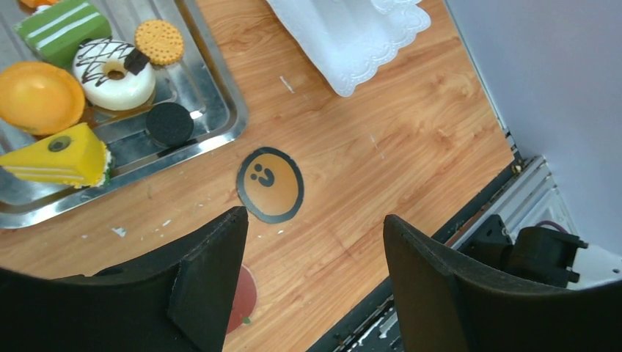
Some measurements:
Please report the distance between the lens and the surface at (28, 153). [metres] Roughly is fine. roughly 0.25 m
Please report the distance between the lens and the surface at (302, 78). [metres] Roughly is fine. roughly 0.42 m
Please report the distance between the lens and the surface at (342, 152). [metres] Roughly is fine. roughly 0.43 m
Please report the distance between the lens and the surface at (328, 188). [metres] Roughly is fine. roughly 0.42 m
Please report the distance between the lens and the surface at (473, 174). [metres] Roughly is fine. roughly 0.55 m
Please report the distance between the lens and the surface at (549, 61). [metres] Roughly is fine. roughly 0.57 m
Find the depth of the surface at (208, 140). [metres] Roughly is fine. roughly 0.35 m
